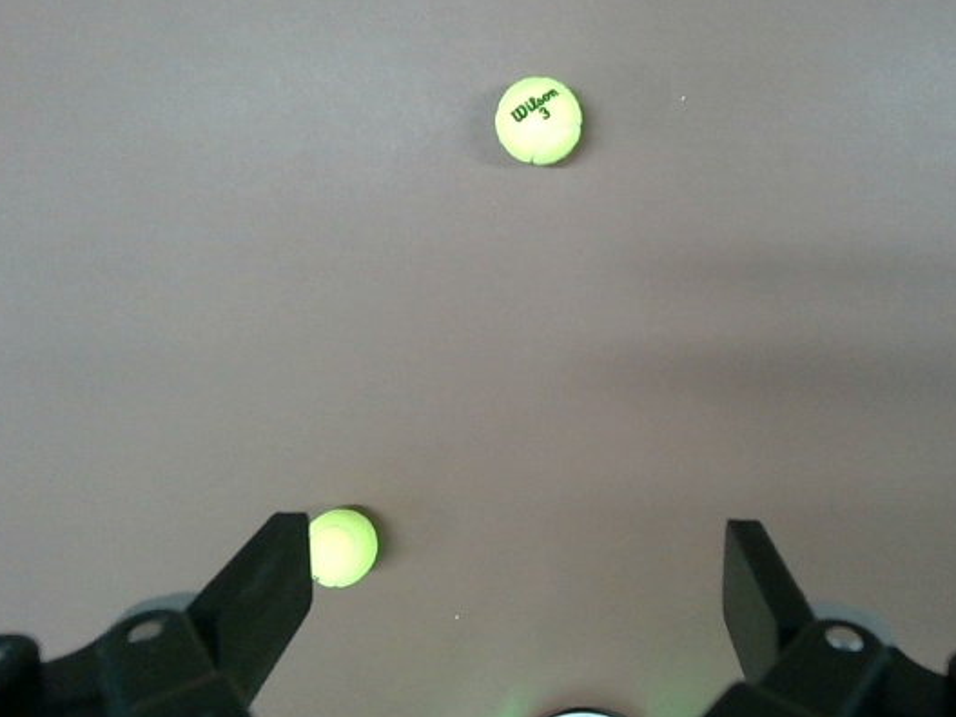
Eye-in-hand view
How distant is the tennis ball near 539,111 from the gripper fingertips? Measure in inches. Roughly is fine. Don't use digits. seventeen inches
